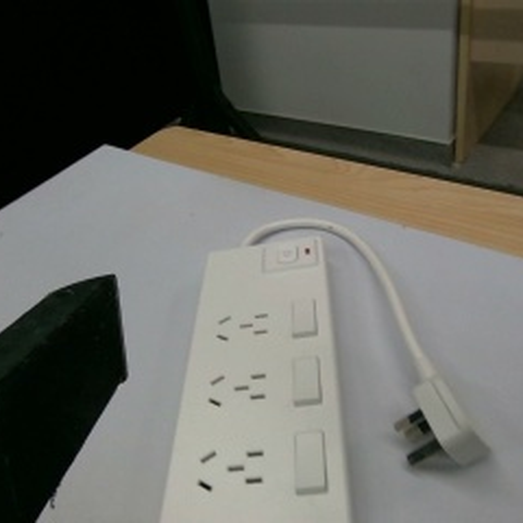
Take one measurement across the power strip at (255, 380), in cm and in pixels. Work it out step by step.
Actual size ≈ 8.4 cm
Edges: (186, 380), (336, 380)
Size in pixels = 336 - 186 = 150 px
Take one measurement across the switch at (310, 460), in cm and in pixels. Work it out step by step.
Actual size ≈ 2.7 cm
Edges: (310, 432), (310, 493)
Size in pixels = 493 - 432 = 61 px
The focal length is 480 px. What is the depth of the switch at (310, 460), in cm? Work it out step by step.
Depth = focal length * actual size / size in pixels = 480 * 2.7 / 61 = 21.2 cm
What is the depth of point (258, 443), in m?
0.229
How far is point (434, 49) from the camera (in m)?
1.323
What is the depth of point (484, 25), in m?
1.240
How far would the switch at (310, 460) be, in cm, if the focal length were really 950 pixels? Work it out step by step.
Depth = focal length * actual size / size in pixels = 950 * 2.7 / 61 = 42.0 cm
